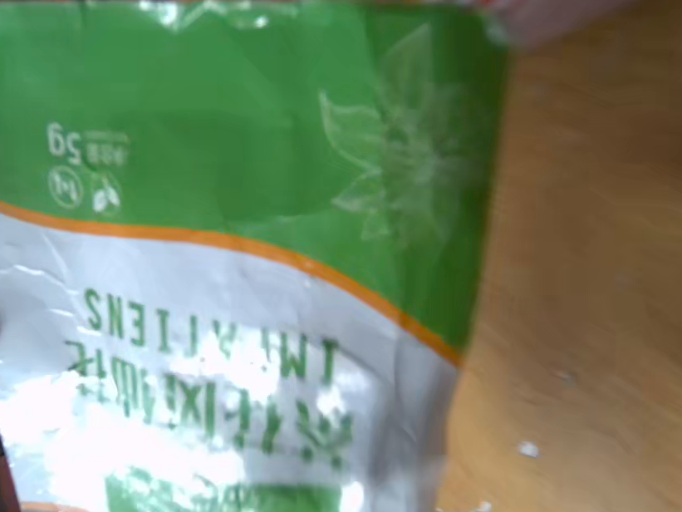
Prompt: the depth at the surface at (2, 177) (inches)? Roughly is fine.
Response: 4

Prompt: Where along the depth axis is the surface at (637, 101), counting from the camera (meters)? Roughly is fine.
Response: 0.13

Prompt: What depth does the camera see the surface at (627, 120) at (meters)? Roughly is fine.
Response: 0.13

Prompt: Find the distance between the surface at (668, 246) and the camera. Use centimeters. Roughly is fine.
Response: 13

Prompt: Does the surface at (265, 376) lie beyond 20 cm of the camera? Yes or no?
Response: No.

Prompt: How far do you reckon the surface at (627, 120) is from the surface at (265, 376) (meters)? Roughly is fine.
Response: 0.10

